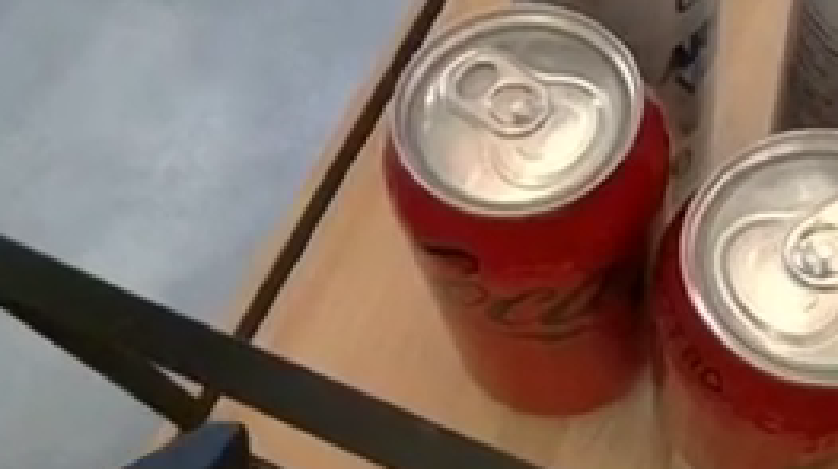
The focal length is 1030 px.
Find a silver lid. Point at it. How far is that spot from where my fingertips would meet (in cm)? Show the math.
Where the fingertips would meet: at (570, 464), depth: about 11.0 cm
Silver lid: at (517, 103), depth: about 22.4 cm
Ahead = object depth - fingertip depth = 22.4 - 11.0 = 11.4 cm
Right of the fingertips: about -0.1 cm
Down from the fingertips: about -5.8 cm
Total distance = sqrt(ahead^2 + right^2 + down^2) = sqrt(11.4^2 + (-0.1)^2 + (-5.8)^2) = 12.8 cm
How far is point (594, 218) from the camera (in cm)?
21.8
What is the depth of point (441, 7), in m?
0.429
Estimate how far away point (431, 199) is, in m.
0.220
